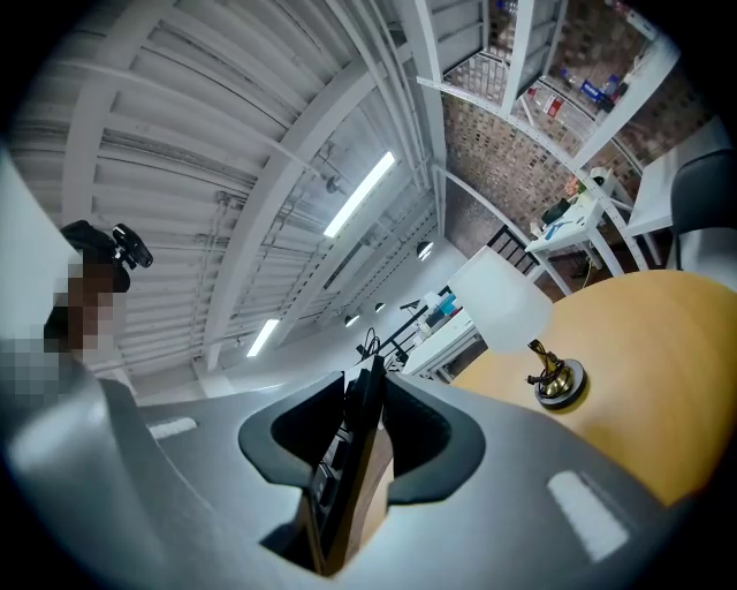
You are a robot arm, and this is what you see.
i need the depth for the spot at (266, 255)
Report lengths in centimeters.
236.1 centimeters
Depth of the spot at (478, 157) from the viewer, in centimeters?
171.7 centimeters
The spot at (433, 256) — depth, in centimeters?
465.0 centimeters
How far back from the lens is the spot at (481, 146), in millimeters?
1505 millimeters
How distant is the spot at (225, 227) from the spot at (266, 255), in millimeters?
819 millimeters
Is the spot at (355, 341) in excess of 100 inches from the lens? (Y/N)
Y
